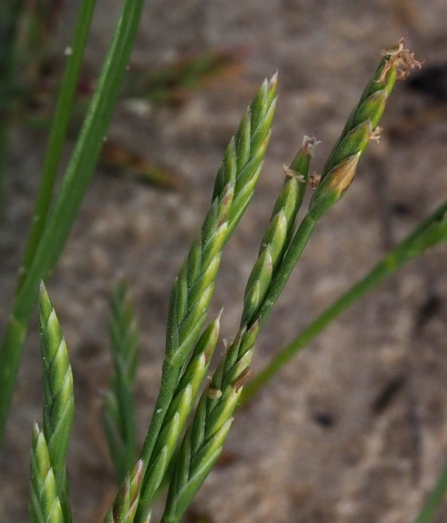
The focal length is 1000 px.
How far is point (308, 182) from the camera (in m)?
0.051
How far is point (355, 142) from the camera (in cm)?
4.8
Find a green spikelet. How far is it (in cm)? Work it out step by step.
Position in the image: (210, 252)
Edge pixels: (139, 521), (275, 75)
Size in pixels = sqrt((275 - 139)^2 + (521 - 75)^2) = 466 px
Physical size ≈ 2.3 cm
Distance from the camera = focal length * physical size / size in pixels = 1000 * 2.3 / 466 = 4.9 cm
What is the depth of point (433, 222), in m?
0.060
